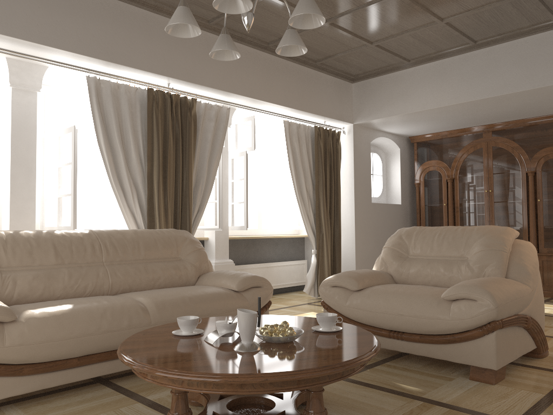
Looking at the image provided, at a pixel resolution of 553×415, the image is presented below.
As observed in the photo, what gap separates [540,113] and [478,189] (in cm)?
127

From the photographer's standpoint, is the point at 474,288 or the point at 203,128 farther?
the point at 203,128

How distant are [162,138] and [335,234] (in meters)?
2.76

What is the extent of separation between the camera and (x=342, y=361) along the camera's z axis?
1775mm

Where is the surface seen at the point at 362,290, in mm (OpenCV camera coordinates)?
(606, 587, 3371)

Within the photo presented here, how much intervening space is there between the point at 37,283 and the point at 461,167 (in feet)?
19.1

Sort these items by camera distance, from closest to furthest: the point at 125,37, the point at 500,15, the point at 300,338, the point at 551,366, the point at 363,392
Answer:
the point at 300,338 < the point at 363,392 < the point at 551,366 < the point at 125,37 < the point at 500,15

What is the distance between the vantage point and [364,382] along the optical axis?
276cm

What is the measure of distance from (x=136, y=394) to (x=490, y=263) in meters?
2.38

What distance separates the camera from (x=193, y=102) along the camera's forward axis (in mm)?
4737

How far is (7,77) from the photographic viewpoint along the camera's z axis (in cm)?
396

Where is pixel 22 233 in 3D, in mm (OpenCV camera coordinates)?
(-1632, 165, 3076)

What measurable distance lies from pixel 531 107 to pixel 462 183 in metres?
1.51

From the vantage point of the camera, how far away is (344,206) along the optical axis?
6.55 m

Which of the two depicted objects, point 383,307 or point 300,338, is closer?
point 300,338

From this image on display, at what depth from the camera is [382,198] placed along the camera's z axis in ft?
24.2

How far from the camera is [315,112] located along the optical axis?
19.4 feet

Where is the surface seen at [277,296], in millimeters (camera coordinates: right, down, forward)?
(11, 1172, 6283)

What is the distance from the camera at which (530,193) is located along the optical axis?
20.4ft

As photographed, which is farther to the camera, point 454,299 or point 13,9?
point 13,9

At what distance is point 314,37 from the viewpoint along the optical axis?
505 cm

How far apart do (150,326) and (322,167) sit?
3700mm

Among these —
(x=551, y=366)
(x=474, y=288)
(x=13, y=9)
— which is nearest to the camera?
(x=474, y=288)
